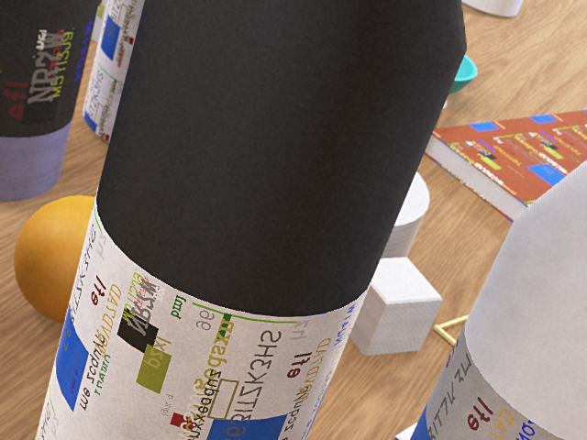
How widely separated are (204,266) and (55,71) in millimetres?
295

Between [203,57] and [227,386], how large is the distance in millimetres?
98

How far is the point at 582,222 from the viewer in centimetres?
30.4

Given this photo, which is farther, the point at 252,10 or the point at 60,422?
the point at 60,422

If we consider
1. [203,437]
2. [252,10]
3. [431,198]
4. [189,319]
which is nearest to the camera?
[252,10]

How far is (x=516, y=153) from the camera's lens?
2.661 feet

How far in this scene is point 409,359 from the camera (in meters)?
0.588

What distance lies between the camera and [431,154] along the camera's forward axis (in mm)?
802

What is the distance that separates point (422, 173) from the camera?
0.777 metres

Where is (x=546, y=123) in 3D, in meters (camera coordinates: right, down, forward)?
(0.196, -0.075, 0.878)

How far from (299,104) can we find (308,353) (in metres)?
0.084

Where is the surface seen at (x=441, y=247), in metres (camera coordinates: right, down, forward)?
(0.091, 0.017, 0.698)

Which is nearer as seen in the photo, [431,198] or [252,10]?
[252,10]

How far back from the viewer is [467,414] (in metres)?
0.333

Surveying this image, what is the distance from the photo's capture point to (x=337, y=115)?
28.0cm

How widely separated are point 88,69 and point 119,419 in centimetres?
46.0

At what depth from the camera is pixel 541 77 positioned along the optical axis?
101.6 centimetres
